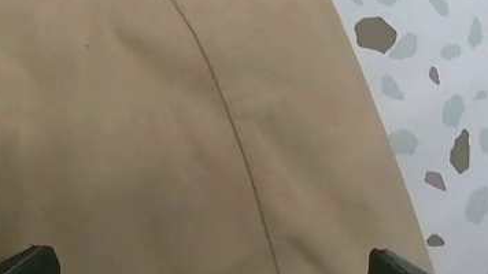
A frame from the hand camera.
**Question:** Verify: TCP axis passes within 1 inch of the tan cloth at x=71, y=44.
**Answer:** no

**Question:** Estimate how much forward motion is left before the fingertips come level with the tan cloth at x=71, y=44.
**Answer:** 8.1 centimetres

